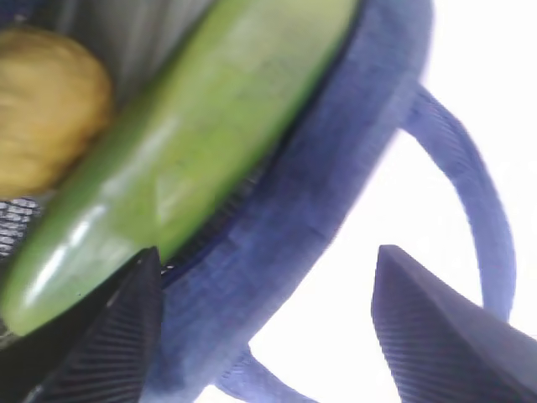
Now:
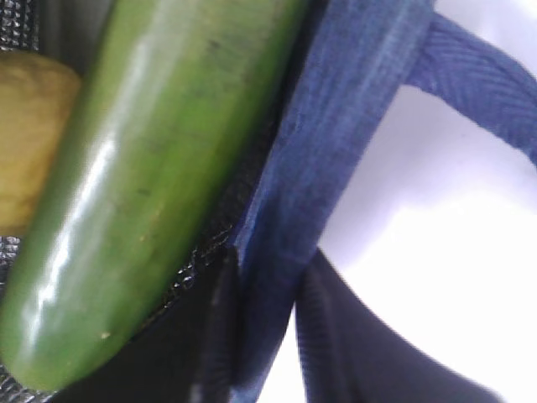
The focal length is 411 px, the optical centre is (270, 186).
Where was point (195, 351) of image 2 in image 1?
on the gripper
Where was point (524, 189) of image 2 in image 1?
[473, 251]
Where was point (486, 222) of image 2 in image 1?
[443, 272]
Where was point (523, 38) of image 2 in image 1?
[483, 148]
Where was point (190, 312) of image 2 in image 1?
on the gripper
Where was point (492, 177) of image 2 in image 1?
[452, 239]
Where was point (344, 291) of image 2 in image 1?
on the gripper
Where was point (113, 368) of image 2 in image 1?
on the gripper
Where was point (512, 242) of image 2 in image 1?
[460, 288]
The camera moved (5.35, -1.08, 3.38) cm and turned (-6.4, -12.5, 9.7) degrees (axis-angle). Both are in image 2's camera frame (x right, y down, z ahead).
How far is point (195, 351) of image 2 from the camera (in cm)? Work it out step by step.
Match in image 1: it moves with the camera, so can't triangulate
Estimated depth: about 6.9 cm
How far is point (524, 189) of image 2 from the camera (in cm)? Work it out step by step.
Match in image 1: (473, 251)
Lens distortion: small
With the camera's turn undone = (473, 251) rotated by (6.4, 12.5, -9.7) degrees = (603, 163)
Parallax in x = 603 - 524 = 79 px
Pixels from centre = 603 - 270 = 333 px
Depth = (focal length * move right - pixels from centre * move ahead) / parallax = (411 * 5.35 - 333 * 3.38) / 79 = (2198.85 - 1125.54) / 79 = 1073.31 / 79 = 13.6 cm
